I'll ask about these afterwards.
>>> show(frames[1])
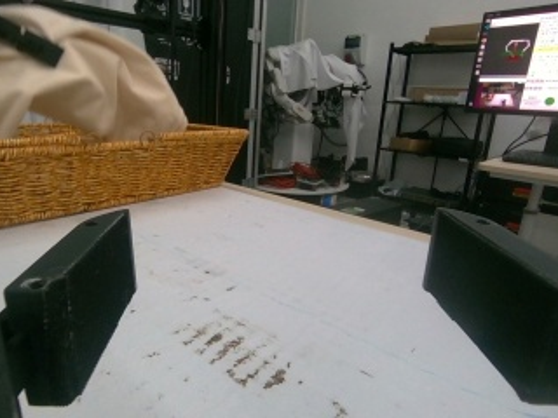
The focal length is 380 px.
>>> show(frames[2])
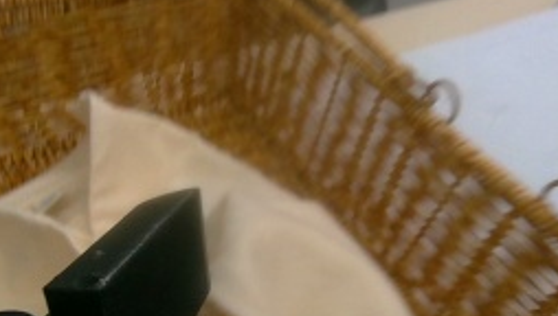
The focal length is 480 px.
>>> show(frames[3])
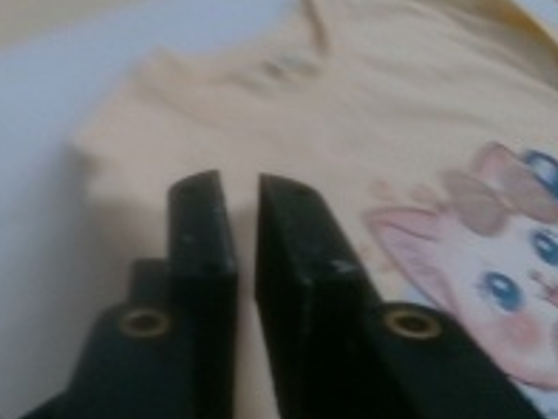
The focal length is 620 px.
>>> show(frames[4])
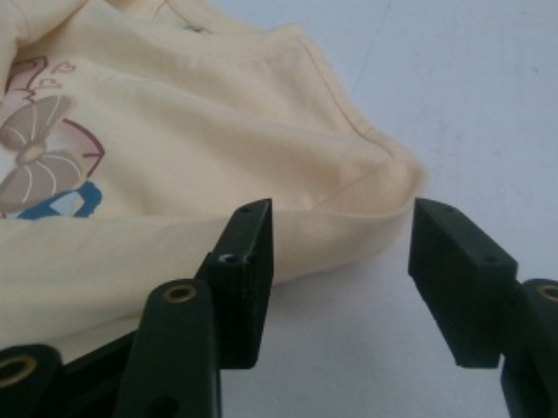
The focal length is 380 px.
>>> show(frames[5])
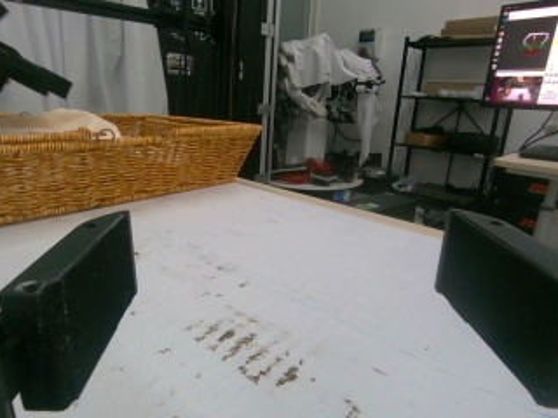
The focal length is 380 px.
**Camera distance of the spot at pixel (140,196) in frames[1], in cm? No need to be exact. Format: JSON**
{"value_cm": 46}

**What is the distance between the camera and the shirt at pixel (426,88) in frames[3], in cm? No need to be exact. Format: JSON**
{"value_cm": 40}

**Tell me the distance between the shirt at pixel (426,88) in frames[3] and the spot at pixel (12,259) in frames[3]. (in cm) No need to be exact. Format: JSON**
{"value_cm": 27}

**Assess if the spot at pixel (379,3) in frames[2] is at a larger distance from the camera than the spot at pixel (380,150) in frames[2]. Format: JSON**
{"value": true}

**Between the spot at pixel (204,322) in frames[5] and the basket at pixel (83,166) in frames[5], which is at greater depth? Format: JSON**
{"value": "basket at pixel (83,166) in frames[5]"}

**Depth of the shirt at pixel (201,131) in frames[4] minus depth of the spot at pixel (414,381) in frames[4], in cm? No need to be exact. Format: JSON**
{"value_cm": 7}

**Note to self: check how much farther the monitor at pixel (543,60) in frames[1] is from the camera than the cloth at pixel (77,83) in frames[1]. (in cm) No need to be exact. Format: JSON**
{"value_cm": 98}

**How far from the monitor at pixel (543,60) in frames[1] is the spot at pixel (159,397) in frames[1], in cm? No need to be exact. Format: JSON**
{"value_cm": 163}

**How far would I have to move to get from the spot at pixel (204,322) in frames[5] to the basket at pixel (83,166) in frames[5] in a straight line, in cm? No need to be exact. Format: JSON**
{"value_cm": 24}

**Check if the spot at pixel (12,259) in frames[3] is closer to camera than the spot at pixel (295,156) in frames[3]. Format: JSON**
{"value": true}

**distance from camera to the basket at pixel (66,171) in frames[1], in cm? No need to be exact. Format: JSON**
{"value_cm": 37}

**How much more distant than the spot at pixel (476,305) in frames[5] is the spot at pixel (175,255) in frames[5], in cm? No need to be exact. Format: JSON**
{"value_cm": 23}

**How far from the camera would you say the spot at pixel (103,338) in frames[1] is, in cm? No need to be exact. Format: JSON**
{"value_cm": 8}

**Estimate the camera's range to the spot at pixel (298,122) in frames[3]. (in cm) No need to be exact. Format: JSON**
{"value_cm": 34}

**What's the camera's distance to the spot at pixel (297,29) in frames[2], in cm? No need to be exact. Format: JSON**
{"value_cm": 27}

